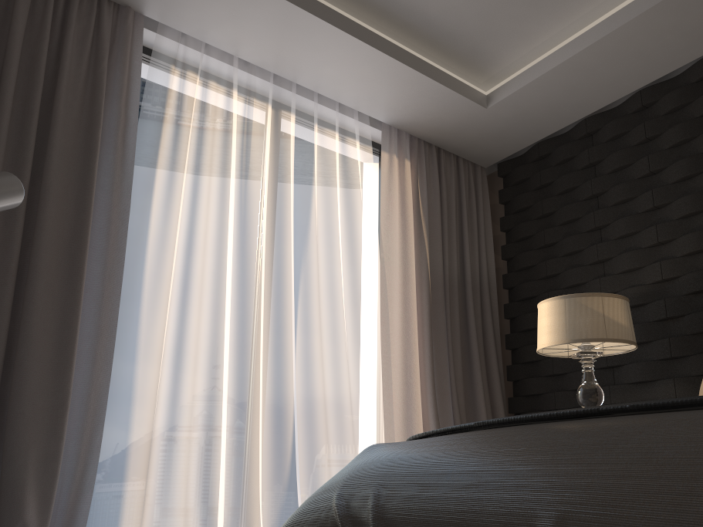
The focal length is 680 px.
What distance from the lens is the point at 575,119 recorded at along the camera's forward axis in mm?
3987

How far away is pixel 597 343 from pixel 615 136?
1.25 metres

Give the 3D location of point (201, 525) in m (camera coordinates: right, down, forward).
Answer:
(-0.63, 1.10, 2.97)

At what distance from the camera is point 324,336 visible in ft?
11.8

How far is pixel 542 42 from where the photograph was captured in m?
3.57

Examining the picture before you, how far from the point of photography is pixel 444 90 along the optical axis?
3.74 metres

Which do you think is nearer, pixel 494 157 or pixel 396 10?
pixel 396 10

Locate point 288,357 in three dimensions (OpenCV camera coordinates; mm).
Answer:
(-298, 455, 3345)

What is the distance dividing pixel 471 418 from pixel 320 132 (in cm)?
190

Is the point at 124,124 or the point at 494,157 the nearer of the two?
the point at 124,124

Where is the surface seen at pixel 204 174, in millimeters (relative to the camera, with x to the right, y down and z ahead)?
(-681, -417, 3283)

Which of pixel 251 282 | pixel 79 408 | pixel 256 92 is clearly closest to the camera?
pixel 79 408

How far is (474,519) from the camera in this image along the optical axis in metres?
1.12

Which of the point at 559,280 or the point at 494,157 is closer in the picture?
the point at 559,280

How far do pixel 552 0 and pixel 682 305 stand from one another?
1.64 metres

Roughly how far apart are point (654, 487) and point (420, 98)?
3.22m

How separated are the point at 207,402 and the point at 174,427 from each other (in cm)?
18

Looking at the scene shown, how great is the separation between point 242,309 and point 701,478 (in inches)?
104

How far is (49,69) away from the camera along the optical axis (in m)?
2.94

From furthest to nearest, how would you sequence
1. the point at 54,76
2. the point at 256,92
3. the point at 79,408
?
the point at 256,92 > the point at 54,76 > the point at 79,408

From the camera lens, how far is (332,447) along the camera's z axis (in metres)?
3.48

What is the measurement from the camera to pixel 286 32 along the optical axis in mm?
3305

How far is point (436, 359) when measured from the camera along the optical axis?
3.96 meters
